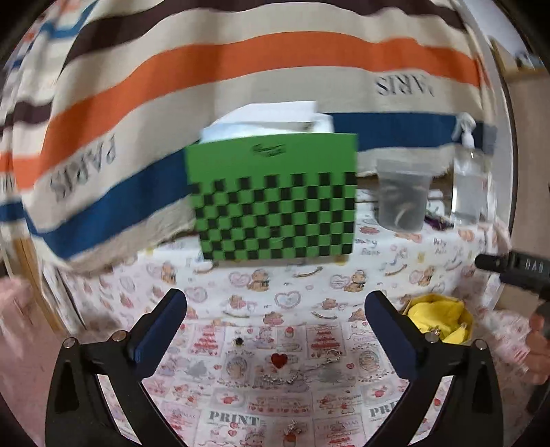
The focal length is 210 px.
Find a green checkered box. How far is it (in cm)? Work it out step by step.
Pixel: (275, 203)
Edges: (270, 135), (275, 260)
Apparent span = sqrt((275 - 270)**2 + (260 - 135)**2) = 125 px
Actual span ~ 13.3 cm
Depth = focal length * actual span / apparent span = 210 * 13.3 / 125 = 22.3 cm
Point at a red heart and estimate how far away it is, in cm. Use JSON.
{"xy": [278, 359], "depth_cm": 24.5}
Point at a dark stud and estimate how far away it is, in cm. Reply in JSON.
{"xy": [237, 341], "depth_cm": 28.0}
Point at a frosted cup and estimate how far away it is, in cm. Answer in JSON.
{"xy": [402, 198], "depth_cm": 26.0}
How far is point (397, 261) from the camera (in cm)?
26.1
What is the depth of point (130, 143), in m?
0.20
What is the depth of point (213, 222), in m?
0.22
